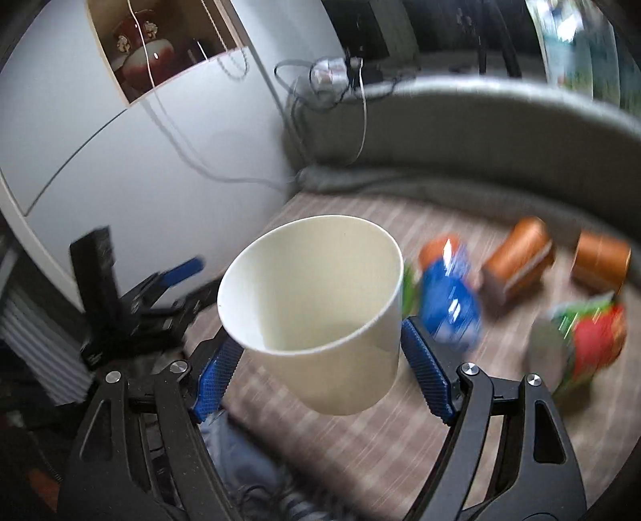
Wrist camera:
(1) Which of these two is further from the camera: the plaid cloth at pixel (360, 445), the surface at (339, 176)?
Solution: Depth comparison of the plaid cloth at pixel (360, 445) and the surface at (339, 176): the farther is the surface at (339, 176).
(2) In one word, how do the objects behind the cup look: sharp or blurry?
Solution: Blurry
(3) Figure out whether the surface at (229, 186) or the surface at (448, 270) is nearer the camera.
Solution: Of the surface at (448, 270) and the surface at (229, 186), the camera is closer to the surface at (448, 270).
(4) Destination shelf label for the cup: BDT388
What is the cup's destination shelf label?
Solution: The cup's destination shelf label is BDT388.
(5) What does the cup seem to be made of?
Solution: Paper or thin plastic
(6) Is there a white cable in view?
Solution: Yes, near the back.
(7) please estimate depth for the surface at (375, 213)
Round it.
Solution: The surface at (375, 213) lies at roughly 42 centimetres from the camera.
